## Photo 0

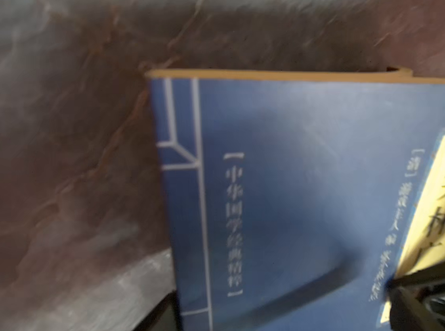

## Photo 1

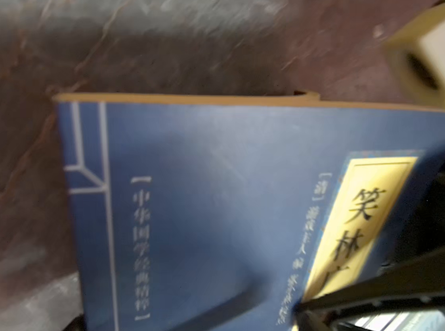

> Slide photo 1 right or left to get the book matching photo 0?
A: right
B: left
A
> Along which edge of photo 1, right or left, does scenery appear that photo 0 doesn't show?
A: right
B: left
A
